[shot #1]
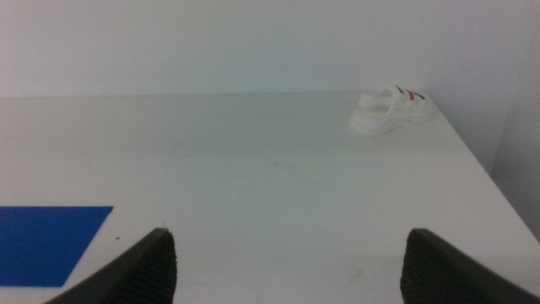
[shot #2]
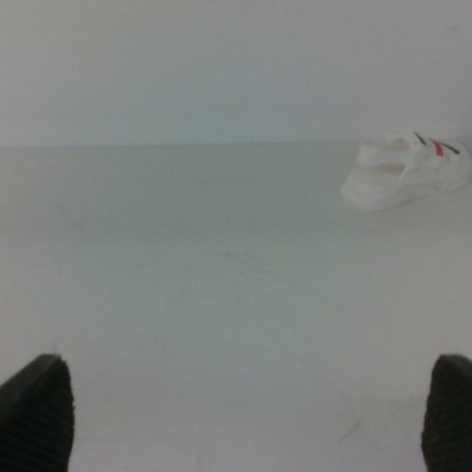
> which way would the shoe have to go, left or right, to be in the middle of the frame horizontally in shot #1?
left
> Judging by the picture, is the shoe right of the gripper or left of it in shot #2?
right
